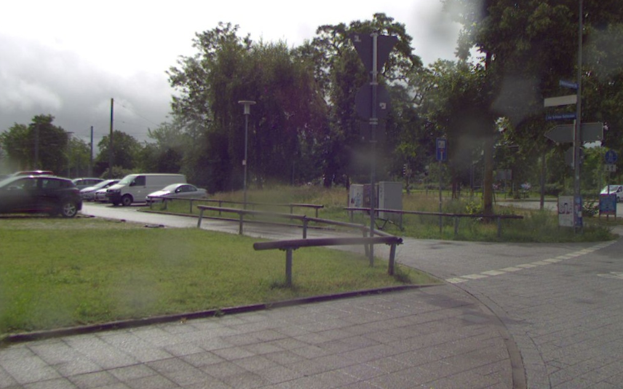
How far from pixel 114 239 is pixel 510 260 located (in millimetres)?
7957

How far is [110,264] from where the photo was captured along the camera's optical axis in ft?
28.4

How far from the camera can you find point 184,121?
5136 centimetres

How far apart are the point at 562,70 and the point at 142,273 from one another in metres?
17.8

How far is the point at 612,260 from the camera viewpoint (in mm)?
12560

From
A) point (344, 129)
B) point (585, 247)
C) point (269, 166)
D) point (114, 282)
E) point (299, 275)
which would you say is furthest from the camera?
point (269, 166)

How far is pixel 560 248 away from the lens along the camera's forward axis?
568 inches

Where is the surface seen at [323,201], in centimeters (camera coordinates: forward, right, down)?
(2717, 47, 29)

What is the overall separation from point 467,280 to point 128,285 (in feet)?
16.1

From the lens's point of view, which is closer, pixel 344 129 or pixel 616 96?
pixel 616 96

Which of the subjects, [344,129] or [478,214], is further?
[344,129]

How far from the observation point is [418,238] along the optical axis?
55.5 ft

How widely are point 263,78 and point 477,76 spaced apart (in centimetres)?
1933

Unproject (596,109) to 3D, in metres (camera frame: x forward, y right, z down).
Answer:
(27.40, 12.50, -3.63)

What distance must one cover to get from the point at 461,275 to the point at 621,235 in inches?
454

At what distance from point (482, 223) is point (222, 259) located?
1308 centimetres

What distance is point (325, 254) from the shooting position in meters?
11.1

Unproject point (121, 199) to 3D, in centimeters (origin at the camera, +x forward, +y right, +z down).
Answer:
(3665, -1160, 28)

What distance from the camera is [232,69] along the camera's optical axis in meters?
40.1

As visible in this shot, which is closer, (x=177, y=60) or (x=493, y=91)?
(x=493, y=91)

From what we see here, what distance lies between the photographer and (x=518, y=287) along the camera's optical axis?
28.7 feet

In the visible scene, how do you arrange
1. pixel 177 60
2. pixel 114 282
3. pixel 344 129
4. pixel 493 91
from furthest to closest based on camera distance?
pixel 177 60 > pixel 344 129 > pixel 493 91 > pixel 114 282

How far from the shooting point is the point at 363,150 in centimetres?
3720
